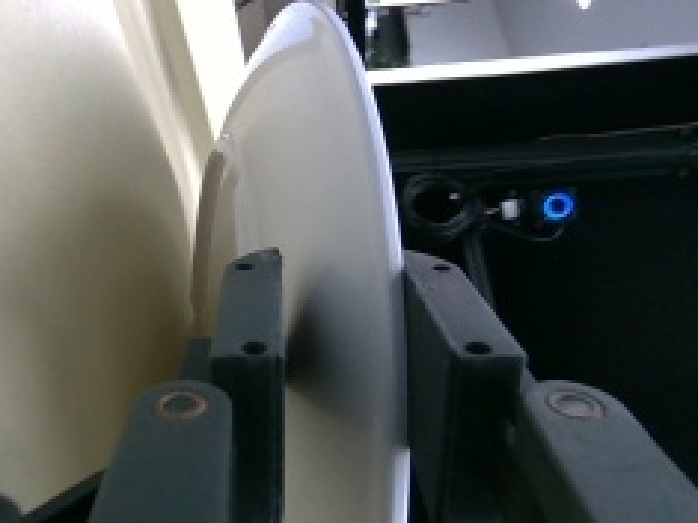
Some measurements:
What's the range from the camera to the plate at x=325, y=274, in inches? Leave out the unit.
4.7
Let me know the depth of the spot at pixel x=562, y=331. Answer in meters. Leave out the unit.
1.586
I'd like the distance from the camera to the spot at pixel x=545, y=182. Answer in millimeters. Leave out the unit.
1557
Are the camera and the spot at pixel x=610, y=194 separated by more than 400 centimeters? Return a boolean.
False
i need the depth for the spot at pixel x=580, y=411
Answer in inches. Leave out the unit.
2.8
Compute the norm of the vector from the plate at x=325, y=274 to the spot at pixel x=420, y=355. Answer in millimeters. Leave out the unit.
35
